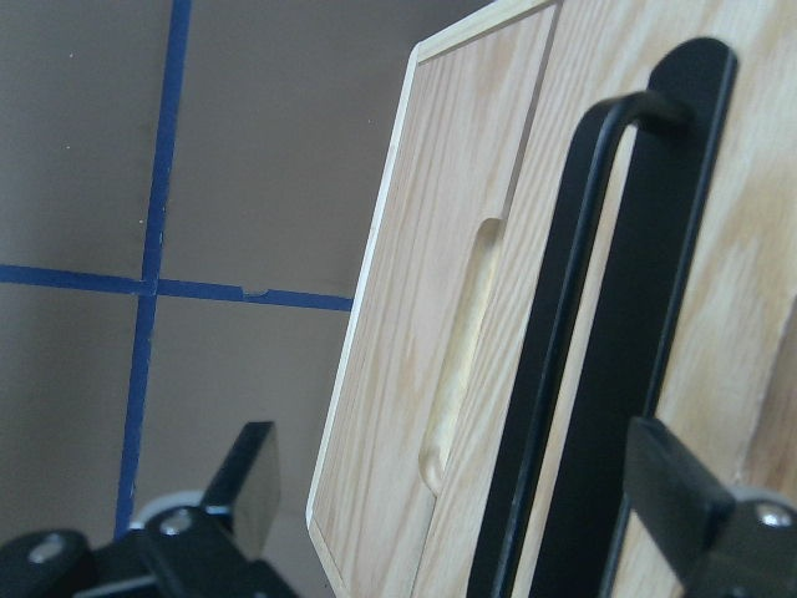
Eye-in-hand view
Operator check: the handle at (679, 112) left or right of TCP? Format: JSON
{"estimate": "right"}
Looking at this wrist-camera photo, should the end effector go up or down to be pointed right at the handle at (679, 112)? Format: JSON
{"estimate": "up"}
